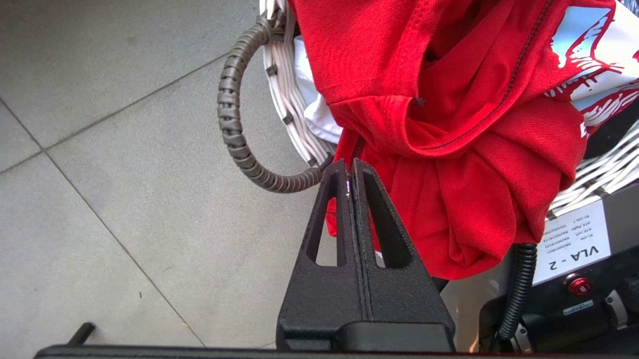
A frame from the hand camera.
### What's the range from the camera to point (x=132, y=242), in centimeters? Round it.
around 68cm

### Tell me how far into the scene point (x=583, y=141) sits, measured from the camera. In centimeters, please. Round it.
around 22cm

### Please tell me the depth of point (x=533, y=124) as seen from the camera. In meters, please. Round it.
around 0.21m

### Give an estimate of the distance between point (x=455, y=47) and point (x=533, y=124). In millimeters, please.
around 74mm

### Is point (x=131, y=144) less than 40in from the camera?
yes

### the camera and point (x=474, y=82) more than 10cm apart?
yes

